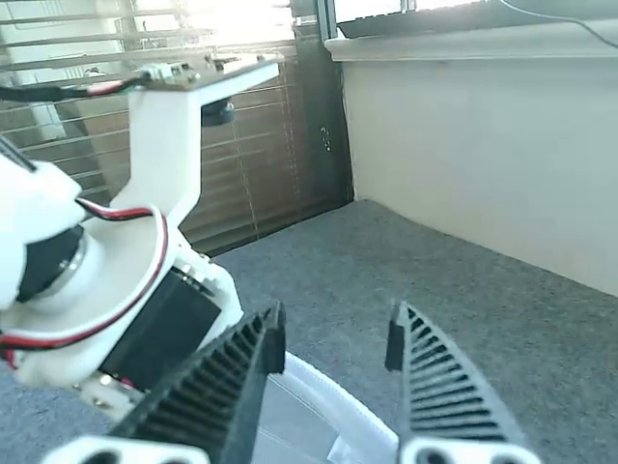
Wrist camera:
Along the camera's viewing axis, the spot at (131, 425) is 79 millimeters out.
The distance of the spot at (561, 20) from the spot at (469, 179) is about 222 millimeters.
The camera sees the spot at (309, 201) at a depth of 805 millimeters.
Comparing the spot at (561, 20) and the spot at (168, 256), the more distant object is the spot at (561, 20).
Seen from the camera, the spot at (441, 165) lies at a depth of 618 millimeters.
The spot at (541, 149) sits 487 millimeters from the camera.
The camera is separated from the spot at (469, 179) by 585 millimeters.
